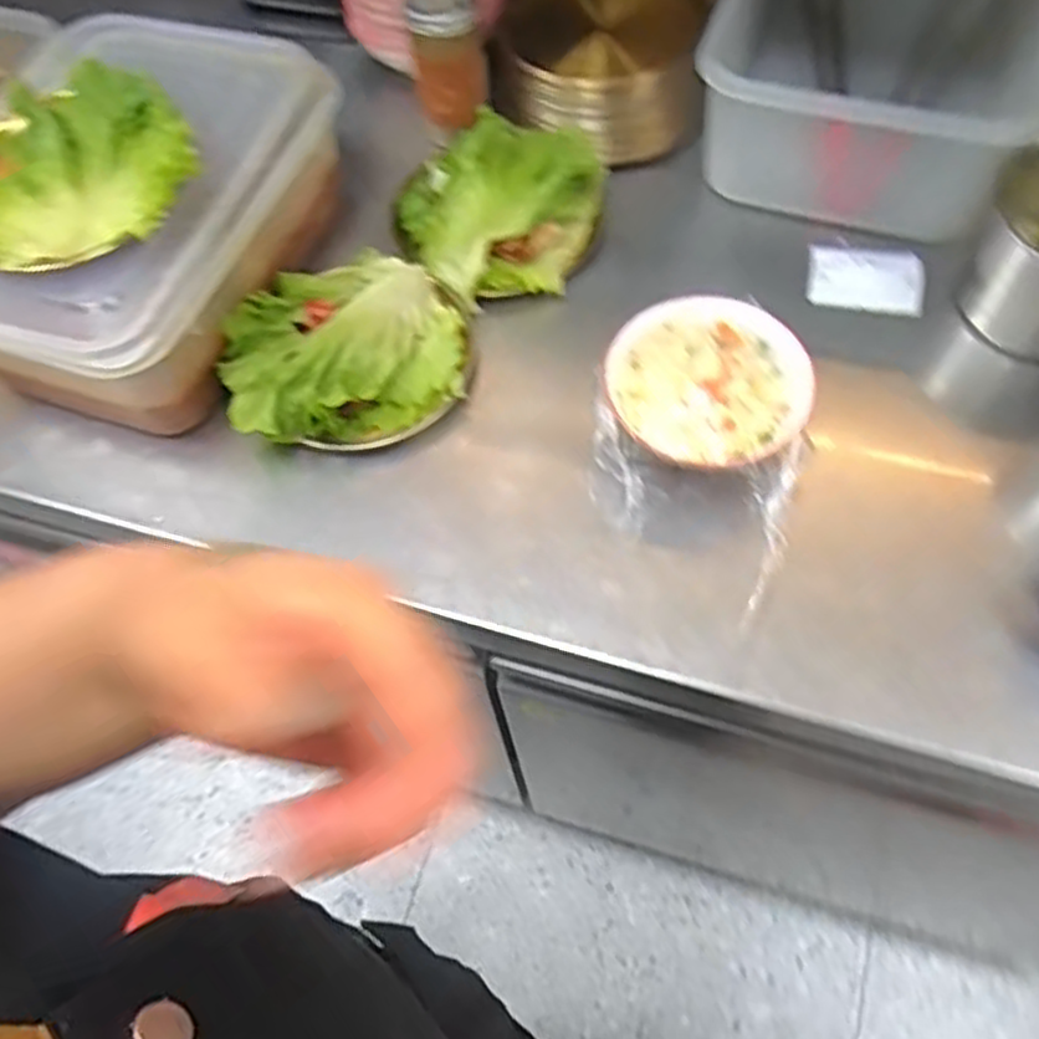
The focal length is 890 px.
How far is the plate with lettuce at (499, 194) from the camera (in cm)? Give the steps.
Endpoints: (394, 206), (601, 206)
Physical size ≈ 15.8 cm
Size in the image = 601 − 394 = 207 px
Depth = focal length × physical size ÷ size in the image = 890 × 15.8 ÷ 207 = 67.9 cm
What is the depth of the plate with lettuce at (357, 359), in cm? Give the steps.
Endpoints: (221, 351), (469, 349)
Physical size ≈ 17.9 cm
Size in the image = √((469 − 221)² + (351 − 349)²) = 248 px
Depth = focal length × physical size ÷ size in the image = 890 × 17.9 ÷ 248 = 64.2 cm
